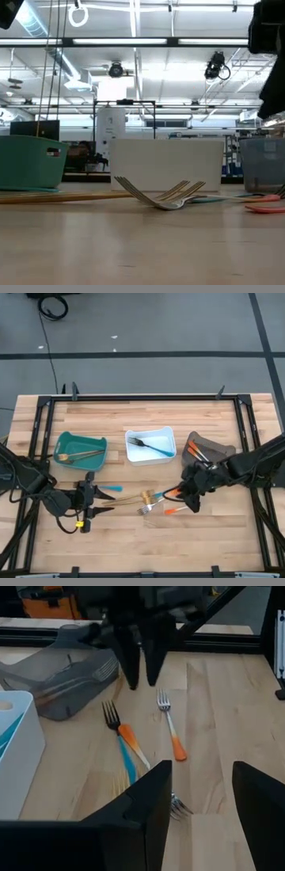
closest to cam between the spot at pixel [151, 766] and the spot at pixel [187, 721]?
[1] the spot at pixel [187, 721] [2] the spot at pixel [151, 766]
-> 2
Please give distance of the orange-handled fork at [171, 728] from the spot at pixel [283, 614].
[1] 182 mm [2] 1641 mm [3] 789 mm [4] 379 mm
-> 4
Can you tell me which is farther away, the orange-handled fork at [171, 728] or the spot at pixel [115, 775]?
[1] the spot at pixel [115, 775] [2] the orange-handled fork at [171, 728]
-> 2
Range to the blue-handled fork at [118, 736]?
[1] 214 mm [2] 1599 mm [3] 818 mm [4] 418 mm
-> 4
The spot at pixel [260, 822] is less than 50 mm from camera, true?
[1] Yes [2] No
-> 2
